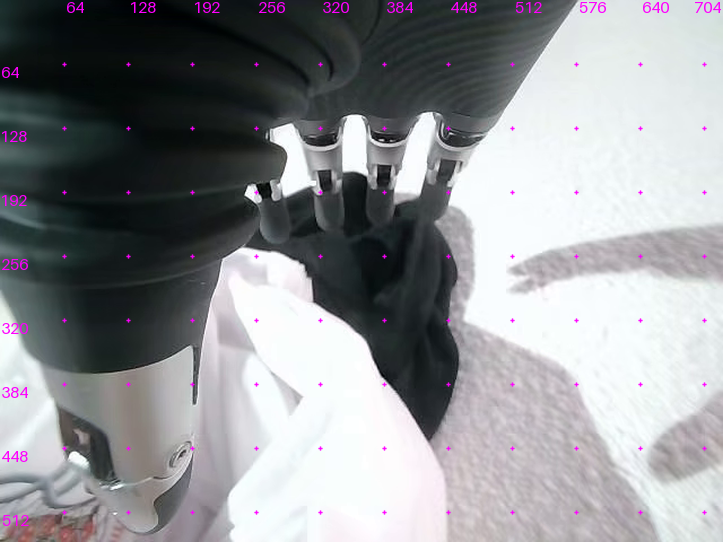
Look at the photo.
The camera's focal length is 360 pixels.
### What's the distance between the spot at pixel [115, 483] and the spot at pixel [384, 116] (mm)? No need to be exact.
111 millimetres

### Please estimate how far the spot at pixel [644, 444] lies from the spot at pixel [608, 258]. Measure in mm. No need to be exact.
109 millimetres

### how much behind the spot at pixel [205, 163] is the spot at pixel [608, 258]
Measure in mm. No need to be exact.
171 millimetres

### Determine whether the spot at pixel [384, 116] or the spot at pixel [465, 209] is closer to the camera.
the spot at pixel [384, 116]

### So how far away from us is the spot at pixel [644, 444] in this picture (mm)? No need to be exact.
180 millimetres

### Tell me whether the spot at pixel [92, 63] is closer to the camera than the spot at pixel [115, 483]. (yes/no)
yes

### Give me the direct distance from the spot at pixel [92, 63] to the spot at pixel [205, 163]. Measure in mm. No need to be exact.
17 millimetres

